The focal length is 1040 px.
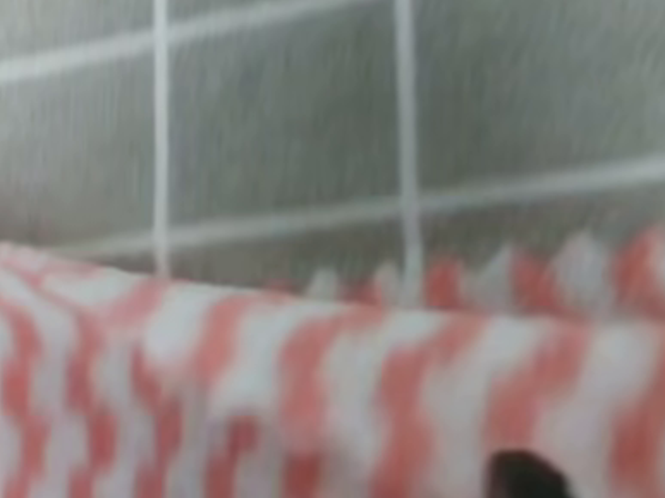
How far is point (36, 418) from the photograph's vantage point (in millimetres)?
181

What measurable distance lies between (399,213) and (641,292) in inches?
1.58

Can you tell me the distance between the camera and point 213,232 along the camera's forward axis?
7.40 inches

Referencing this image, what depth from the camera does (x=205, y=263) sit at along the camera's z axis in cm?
18.7

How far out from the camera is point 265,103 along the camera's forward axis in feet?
0.620

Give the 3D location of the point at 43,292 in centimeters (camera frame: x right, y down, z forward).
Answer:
(-5.4, 0.8, 19.2)

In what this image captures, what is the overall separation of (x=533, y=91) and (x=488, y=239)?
0.025 m

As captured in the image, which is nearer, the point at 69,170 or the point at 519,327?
the point at 519,327

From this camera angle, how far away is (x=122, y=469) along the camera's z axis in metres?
0.173

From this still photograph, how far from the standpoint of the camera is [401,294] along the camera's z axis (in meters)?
0.173

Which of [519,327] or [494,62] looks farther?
[494,62]

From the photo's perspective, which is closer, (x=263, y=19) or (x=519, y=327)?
(x=519, y=327)

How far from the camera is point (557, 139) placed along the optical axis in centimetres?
16.9

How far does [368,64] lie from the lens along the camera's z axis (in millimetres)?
183

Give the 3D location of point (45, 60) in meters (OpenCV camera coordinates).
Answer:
(-0.058, -0.038, 0.209)

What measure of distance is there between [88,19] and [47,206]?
3.8cm

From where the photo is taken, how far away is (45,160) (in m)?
0.205

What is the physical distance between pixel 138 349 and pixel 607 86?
3.39 inches

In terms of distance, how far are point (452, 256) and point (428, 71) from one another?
3.2 centimetres

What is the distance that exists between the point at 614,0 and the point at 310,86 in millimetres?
51

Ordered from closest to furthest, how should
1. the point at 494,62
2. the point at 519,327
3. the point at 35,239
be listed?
the point at 519,327
the point at 494,62
the point at 35,239

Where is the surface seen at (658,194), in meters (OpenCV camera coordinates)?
(0.049, -0.008, 0.162)

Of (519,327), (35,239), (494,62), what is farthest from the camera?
(35,239)
